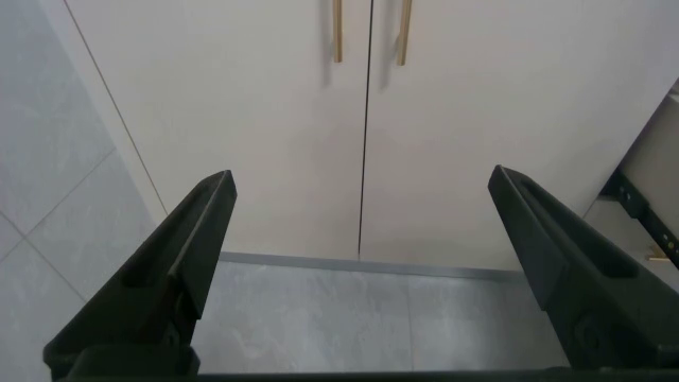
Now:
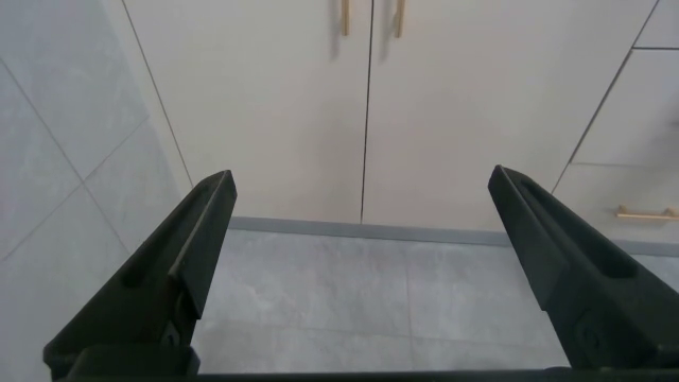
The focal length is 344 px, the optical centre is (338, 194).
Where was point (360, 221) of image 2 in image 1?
[357, 257]
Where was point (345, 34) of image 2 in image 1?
[338, 61]
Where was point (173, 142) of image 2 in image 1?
[145, 176]
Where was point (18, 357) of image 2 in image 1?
out of view
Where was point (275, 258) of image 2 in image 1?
[264, 295]
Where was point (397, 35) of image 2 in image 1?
[400, 63]
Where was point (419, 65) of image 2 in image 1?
[426, 94]
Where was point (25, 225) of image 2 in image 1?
out of view
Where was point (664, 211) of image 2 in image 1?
out of view
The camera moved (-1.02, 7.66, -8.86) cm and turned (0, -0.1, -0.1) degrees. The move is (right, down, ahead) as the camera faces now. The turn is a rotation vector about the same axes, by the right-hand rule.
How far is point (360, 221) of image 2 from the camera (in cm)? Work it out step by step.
In image 1: (357, 257)
Lens distortion: small
Corrected for the turn = (357, 257) rotated by (0, 0.1, 0.1) degrees = (357, 257)
Shift in y = 257 - 221 = 36 px
Pixels from centre = 257 - 194 = 63 px
Depth = (focal length × move down - pixels from centre × move ahead) / shift = (344 × 7.66 - 63 × (-8.86)) / 36 = (2635.04 - (-558.18)) / 36 = 3193.22 / 36 = 88.7 cm
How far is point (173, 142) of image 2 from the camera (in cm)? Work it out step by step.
In image 1: (145, 176)
Lens distortion: small
Corrected for the turn = (145, 176) rotated by (0, 0.1, 0.1) degrees = (146, 176)
Shift in y = 176 - 142 = 34 px
Pixels from centre = 176 - 194 = -18 px
Depth = (focal length × move down - pixels from centre × move ahead) / shift = (344 × 7.66 - (-18) × (-8.86)) / 34 = (2635.04 - 159.48) / 34 = 2475.56 / 34 = 72.8 cm
